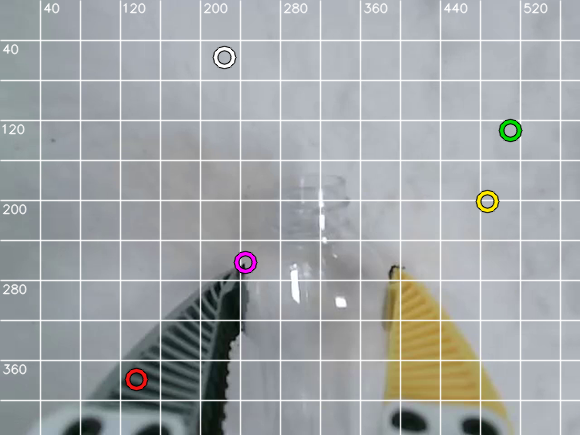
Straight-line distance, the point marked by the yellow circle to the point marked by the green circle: 0.022 m.
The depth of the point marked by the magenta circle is 0.137 m.
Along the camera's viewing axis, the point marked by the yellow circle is 0.129 m out.
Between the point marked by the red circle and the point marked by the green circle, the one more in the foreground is the point marked by the red circle.
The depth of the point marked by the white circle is 0.121 m.
